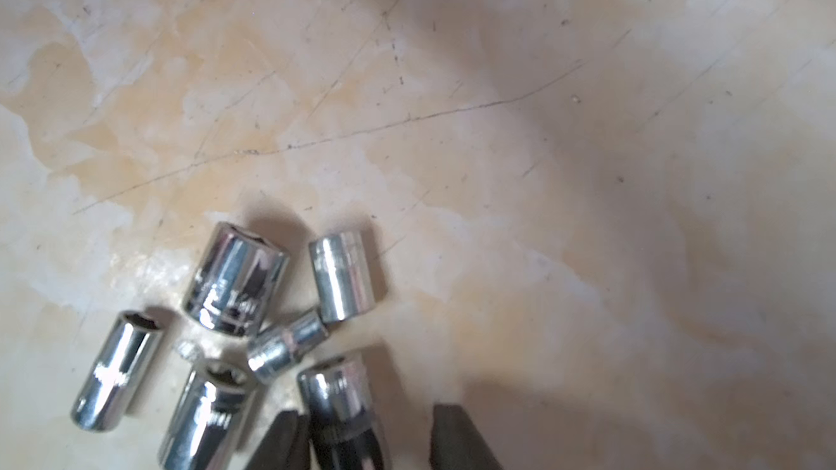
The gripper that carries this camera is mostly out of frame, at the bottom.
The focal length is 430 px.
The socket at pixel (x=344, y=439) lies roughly 6 mm from the fingertips.
